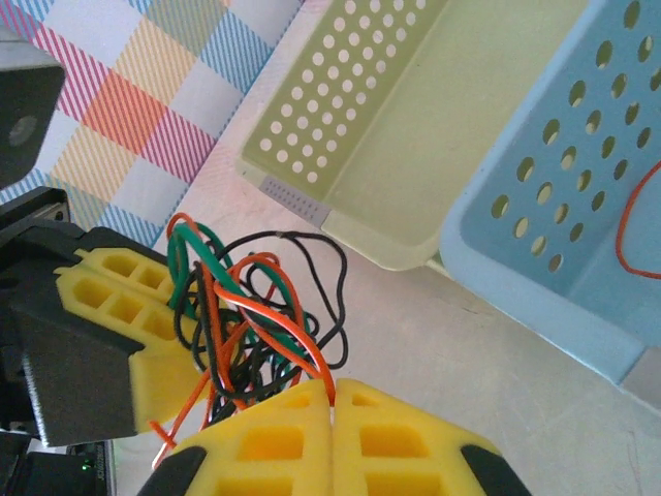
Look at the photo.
Prompt: Tell me the distance from the camera to the surface at (x=432, y=388).
Response: 8.0 inches

Prompt: Is the surface at (x=402, y=138) further away from the camera than the surface at (x=432, y=386)? Return a boolean.
Response: true

Prompt: Camera-to-surface at (x=385, y=452) range?
Response: 2.9 inches

Prompt: Please tell me the depth of the surface at (x=527, y=64) as seen from the camera.
Response: 9.6 inches

Prompt: Of the two, the surface at (x=264, y=218) and the surface at (x=622, y=89), which one is farther back?
Response: the surface at (x=264, y=218)

Prompt: Please determine how far apart the surface at (x=622, y=89) and the surface at (x=527, y=64) are.
Response: 4.7 inches

Prompt: Estimate how far the surface at (x=264, y=218) lies from the surface at (x=402, y=138) in the physical scene.
Response: 6.5 inches

Prompt: Measure how far the surface at (x=432, y=388) and the surface at (x=385, y=452) are from each other.
Response: 5.6 inches

